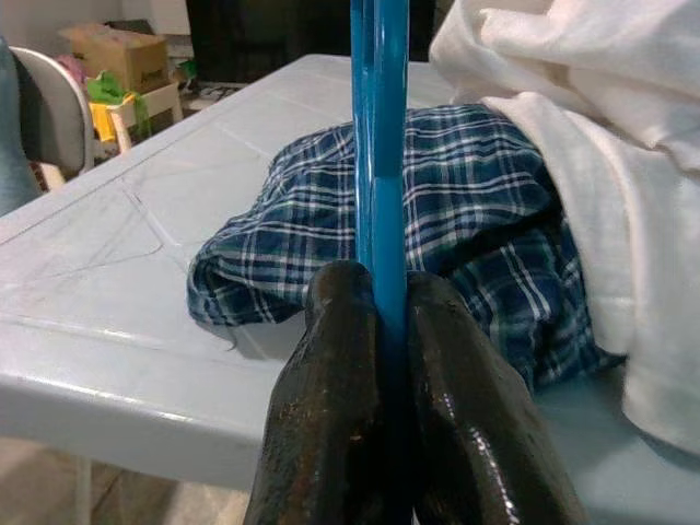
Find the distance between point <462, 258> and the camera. 6.3 in
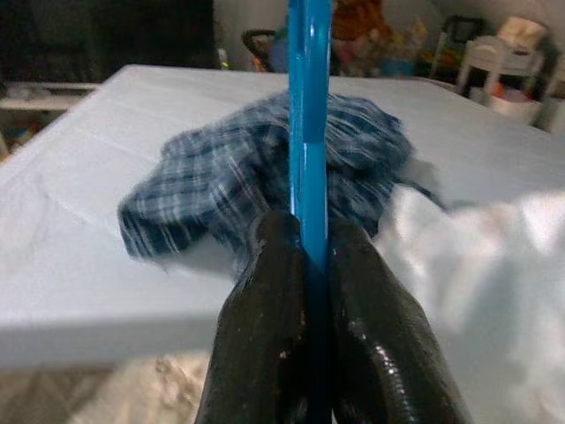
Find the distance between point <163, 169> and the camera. 11.1 in
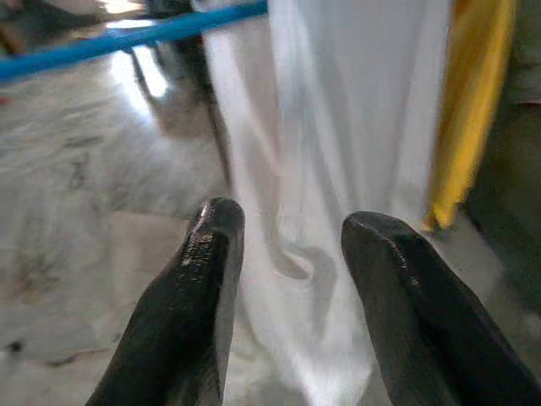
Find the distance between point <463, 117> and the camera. 25.5 in
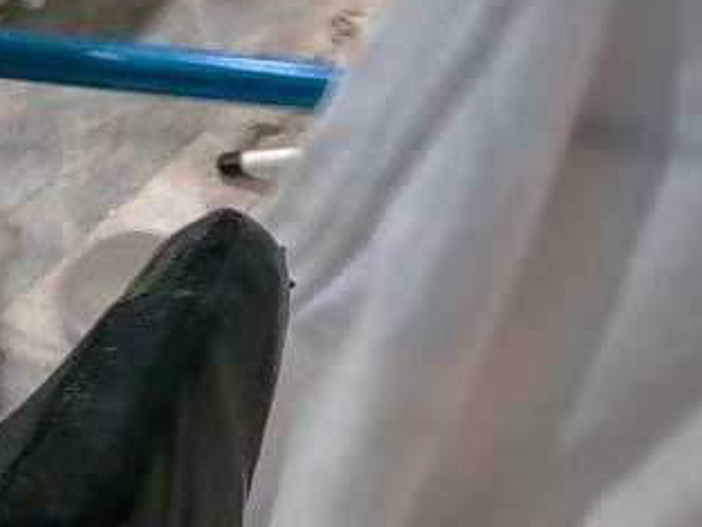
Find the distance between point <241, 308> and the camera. 3.3 in
